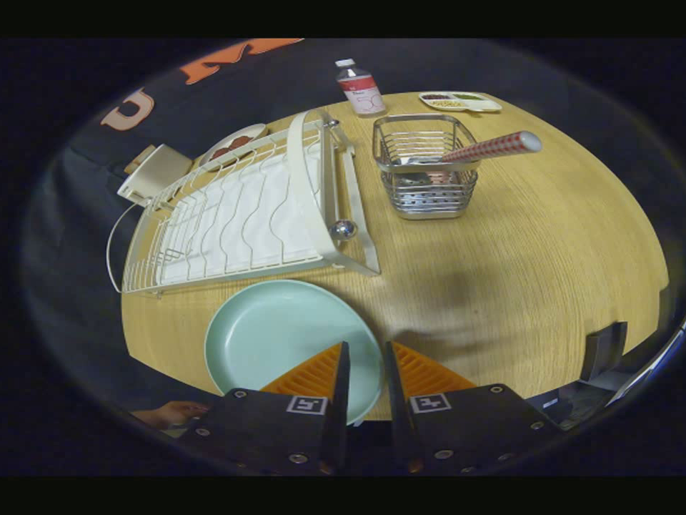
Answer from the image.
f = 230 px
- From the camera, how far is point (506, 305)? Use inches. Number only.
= 6.8
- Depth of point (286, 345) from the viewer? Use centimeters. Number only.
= 21.8
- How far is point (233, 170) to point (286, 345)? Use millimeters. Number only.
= 379
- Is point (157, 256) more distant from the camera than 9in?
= yes
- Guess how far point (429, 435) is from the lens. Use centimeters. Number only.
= 4.7
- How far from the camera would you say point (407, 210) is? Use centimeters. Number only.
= 21.7
